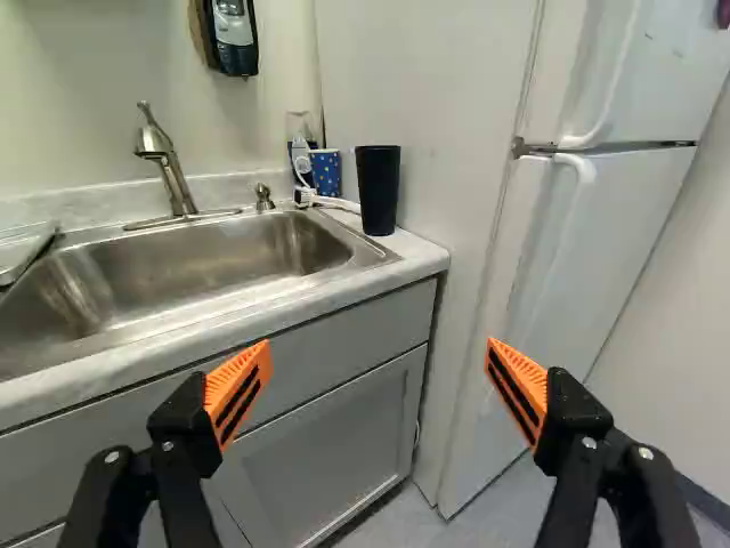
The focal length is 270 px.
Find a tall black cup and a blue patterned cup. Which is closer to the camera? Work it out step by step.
Tall black cup: pixel (376, 188), depth ≈ 51.4 cm
Blue patterned cup: pixel (327, 171), depth ≈ 74.4 cm
Compare the depths: 51.4 < 74.4
Answer: tall black cup
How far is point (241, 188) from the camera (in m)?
0.783
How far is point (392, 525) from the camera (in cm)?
79.1
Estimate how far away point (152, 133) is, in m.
0.455
